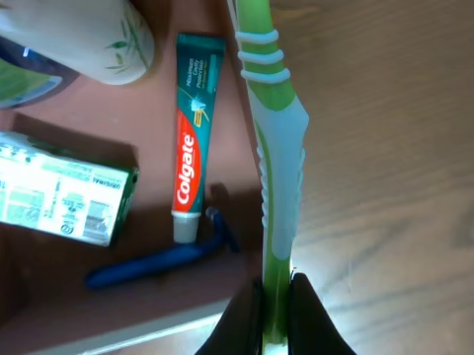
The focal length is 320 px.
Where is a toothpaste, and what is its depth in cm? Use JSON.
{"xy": [198, 48], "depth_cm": 21.8}
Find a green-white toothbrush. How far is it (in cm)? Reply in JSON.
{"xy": [279, 114], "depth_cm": 7.0}
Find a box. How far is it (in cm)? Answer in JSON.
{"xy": [25, 310], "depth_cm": 22.5}
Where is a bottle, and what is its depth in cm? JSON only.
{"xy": [91, 34], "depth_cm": 12.0}
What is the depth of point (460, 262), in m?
0.277
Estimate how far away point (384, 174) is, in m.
0.258
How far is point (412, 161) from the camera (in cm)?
26.0
